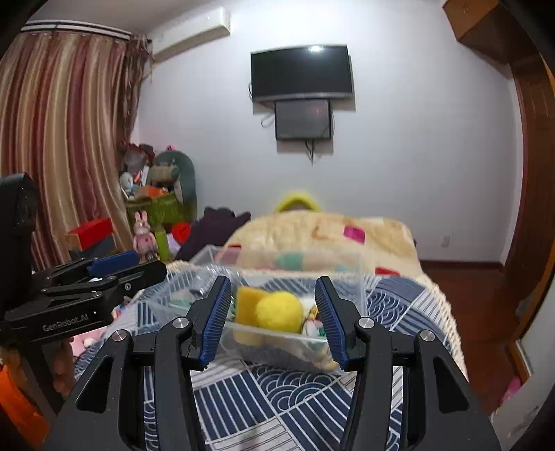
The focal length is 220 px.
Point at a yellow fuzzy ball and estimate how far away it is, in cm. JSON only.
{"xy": [278, 311], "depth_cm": 19.6}
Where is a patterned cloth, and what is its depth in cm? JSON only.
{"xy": [251, 406], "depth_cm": 16.6}
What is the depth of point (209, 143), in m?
1.66
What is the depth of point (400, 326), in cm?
22.0
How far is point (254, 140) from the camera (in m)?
1.56
